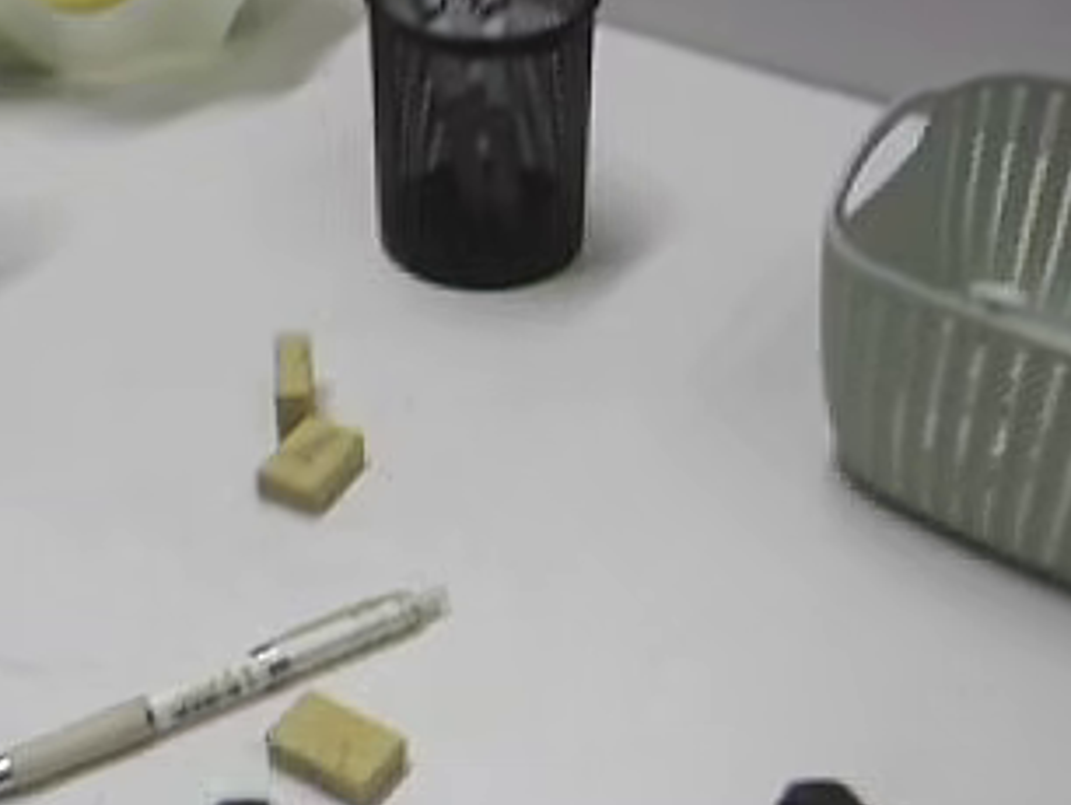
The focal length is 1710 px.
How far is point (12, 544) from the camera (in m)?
0.516
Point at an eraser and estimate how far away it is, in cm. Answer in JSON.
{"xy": [330, 747], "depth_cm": 44.8}
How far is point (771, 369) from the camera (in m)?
0.592
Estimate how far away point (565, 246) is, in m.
0.631
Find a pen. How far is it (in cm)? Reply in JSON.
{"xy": [204, 698], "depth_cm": 46.5}
